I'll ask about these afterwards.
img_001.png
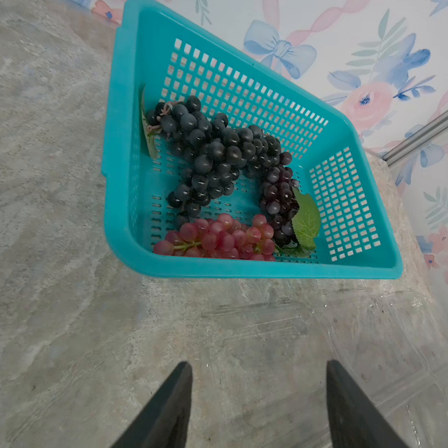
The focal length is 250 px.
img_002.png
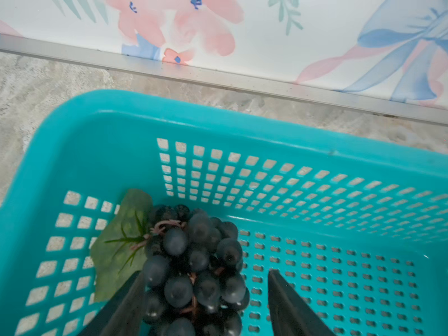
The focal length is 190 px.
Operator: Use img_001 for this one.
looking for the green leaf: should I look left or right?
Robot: Right
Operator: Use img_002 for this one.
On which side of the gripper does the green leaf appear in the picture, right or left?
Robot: Left
